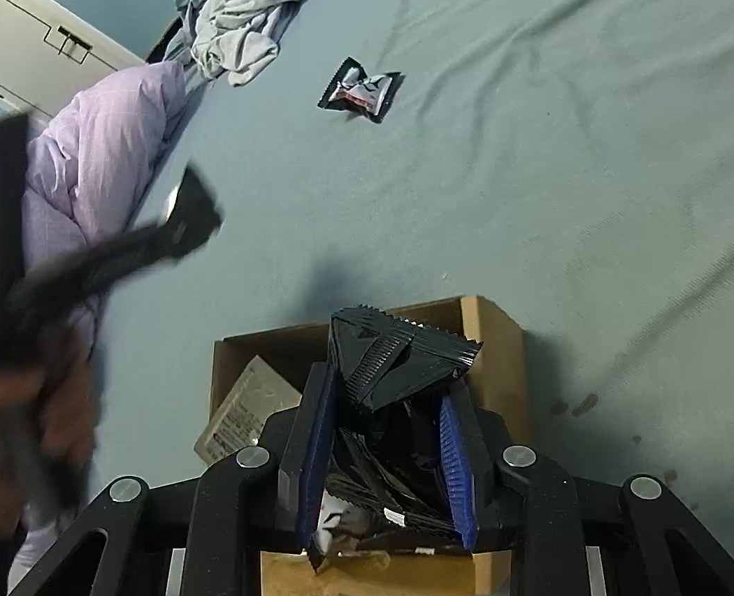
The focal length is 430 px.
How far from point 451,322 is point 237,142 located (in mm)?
443

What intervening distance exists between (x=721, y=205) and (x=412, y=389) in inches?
7.88

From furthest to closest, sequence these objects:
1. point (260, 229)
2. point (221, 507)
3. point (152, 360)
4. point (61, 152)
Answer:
point (61, 152) > point (152, 360) > point (260, 229) > point (221, 507)

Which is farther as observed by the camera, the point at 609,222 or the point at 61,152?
the point at 61,152

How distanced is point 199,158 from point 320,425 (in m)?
0.60

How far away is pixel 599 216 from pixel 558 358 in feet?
0.28

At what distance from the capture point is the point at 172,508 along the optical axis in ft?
0.23

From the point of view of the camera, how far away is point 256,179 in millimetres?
457

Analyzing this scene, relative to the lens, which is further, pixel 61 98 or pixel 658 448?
pixel 61 98

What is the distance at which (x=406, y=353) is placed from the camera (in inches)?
4.78

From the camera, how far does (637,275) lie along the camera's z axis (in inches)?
7.67

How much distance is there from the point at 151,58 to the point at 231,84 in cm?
153.5

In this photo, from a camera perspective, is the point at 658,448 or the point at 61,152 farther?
the point at 61,152

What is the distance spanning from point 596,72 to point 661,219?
0.403 feet

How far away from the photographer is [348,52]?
17.17 inches

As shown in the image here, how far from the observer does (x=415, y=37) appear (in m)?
0.37

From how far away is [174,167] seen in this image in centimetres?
65.4

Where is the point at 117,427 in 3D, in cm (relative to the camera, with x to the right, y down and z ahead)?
(-34.4, 18.4, 50.4)

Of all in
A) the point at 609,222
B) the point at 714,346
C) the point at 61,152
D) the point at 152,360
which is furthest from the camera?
the point at 61,152

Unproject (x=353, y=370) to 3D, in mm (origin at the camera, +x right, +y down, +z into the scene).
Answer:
(-4, 20, 120)

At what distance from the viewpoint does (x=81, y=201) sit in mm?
618

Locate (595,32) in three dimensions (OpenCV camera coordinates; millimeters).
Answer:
(171, -196, 244)

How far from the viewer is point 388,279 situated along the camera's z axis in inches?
11.78
